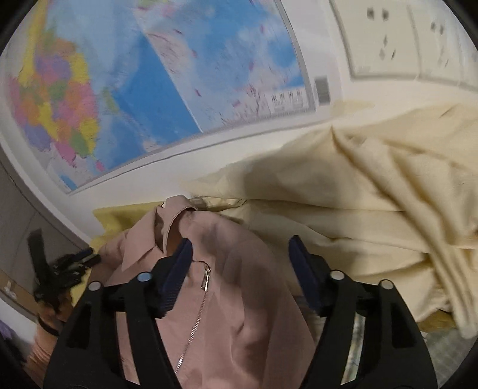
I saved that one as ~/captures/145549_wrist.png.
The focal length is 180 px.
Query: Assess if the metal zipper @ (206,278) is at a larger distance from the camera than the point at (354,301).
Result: yes
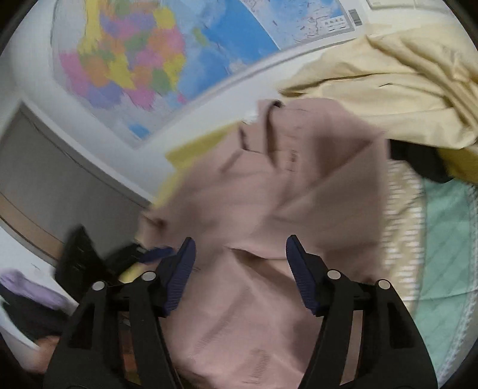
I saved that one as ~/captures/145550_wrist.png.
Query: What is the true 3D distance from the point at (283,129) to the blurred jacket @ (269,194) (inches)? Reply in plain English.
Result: Roughly 4.1 inches.
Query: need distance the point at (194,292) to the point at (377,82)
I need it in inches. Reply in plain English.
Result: I'd say 15.9 inches.
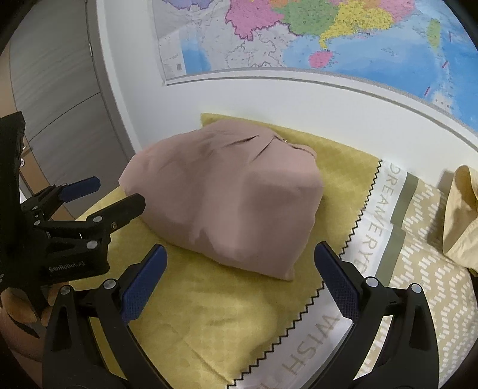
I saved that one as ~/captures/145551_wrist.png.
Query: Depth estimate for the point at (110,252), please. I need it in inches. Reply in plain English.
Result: That's 8.3 inches.
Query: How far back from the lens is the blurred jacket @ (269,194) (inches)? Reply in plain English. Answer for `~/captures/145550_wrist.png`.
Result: Estimated at 11.5 inches.
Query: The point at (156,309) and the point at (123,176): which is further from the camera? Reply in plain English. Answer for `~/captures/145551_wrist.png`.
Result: The point at (123,176) is more distant.
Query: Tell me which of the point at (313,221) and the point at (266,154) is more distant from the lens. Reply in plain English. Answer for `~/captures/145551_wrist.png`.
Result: The point at (266,154) is farther.
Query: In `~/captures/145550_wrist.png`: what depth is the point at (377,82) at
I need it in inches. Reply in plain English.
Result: Looks like 5.3 inches.
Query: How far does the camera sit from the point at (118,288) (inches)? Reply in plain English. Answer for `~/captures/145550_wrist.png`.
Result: 2.6 inches, roughly.
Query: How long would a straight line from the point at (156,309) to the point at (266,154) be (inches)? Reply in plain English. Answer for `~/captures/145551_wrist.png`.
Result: About 8.9 inches apart.
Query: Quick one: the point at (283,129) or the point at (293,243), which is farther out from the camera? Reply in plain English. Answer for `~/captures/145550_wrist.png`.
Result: The point at (283,129) is further.
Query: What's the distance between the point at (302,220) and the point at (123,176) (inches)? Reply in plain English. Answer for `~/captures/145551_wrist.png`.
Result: Around 13.2 inches, point to point.
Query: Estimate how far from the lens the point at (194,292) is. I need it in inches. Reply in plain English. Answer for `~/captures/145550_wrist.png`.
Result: It's 11.1 inches away.
